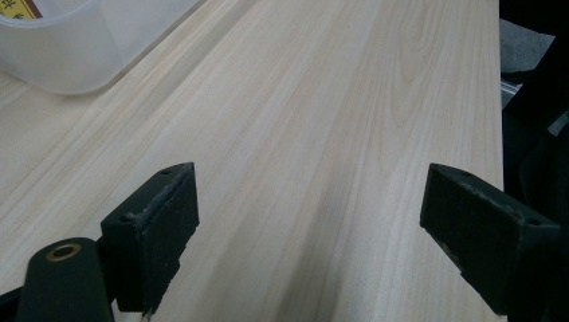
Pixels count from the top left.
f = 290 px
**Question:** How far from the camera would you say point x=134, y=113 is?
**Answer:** 157 millimetres

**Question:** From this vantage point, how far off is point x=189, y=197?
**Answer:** 89 millimetres

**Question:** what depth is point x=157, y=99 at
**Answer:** 164 millimetres

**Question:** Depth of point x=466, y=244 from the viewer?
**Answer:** 77 millimetres

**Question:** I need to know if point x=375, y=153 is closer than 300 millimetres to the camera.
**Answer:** Yes

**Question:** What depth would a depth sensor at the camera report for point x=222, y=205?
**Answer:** 139 millimetres

